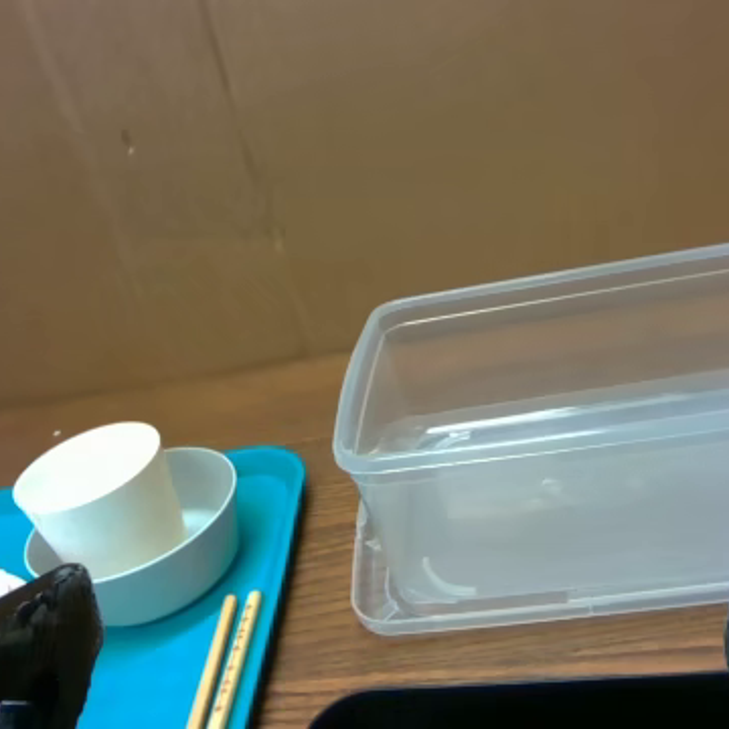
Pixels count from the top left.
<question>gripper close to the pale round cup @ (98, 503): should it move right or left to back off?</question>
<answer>right</answer>
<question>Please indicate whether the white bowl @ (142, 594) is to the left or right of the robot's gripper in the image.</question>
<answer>left</answer>
